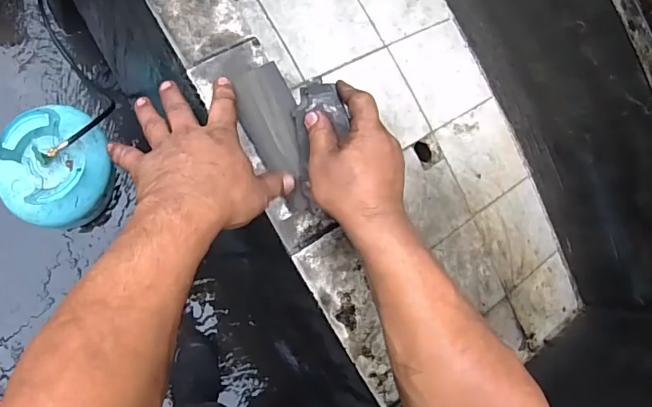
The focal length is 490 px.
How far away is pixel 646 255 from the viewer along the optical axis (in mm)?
874

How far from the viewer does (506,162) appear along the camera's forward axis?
3.511 feet

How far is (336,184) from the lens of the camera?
1.315ft

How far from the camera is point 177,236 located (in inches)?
11.94

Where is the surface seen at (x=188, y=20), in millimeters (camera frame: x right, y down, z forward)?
(-126, -178, 434)

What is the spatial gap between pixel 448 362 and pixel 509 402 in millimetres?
57

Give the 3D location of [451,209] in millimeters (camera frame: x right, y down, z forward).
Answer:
(261, 9, 1006)

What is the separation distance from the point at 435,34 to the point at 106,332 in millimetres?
959

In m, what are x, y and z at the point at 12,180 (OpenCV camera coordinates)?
(-0.559, -0.055, 0.757)

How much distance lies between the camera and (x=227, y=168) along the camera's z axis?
0.362 m

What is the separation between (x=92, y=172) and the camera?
0.820m

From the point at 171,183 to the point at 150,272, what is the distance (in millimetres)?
78

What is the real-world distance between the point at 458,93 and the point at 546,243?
1.341 feet

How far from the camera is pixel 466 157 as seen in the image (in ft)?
3.397

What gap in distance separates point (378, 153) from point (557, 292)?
90.8 centimetres

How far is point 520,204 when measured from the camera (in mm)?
1078

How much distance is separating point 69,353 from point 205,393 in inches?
38.00

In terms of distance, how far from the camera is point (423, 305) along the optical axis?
0.369 m
